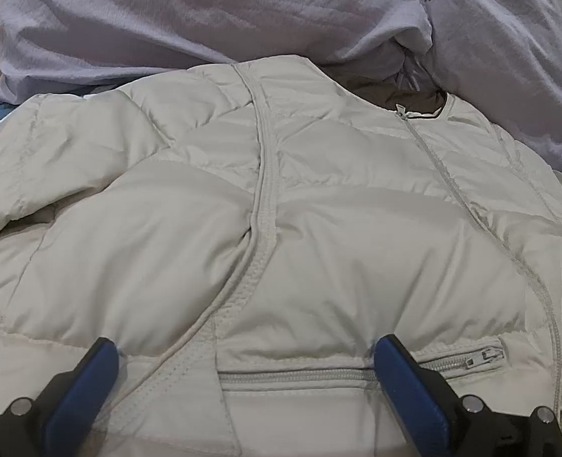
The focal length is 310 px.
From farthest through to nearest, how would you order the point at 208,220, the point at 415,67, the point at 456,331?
the point at 415,67, the point at 208,220, the point at 456,331

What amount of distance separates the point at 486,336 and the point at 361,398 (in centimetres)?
6.3

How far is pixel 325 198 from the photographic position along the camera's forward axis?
0.533 feet

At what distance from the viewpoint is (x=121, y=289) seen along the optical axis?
102mm

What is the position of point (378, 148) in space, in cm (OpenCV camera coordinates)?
(7.6, -6.3, 22.7)

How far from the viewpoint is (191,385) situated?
8.3cm

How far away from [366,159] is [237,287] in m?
0.143

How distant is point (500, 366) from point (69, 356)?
0.164 meters

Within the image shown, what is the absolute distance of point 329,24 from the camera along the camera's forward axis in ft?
0.982

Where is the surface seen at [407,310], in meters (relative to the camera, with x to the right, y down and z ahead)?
(0.049, 0.030, 0.108)

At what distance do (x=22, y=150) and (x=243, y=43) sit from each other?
26.1 cm

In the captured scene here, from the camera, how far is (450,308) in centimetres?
10.7

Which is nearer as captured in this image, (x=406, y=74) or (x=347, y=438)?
(x=347, y=438)

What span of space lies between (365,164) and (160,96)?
0.554 feet

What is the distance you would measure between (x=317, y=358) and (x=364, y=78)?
0.348 meters

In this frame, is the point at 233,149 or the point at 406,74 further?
the point at 406,74

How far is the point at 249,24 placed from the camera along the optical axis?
0.291 metres

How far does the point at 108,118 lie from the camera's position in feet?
0.578

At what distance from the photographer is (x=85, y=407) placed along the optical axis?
0.208 feet

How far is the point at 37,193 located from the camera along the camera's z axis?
0.392ft

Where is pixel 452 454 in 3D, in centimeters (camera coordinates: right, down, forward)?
(4.4, 5.3, 5.1)

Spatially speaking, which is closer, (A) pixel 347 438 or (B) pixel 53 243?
(A) pixel 347 438

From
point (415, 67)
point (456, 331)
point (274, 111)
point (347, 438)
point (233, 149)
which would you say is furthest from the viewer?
point (415, 67)
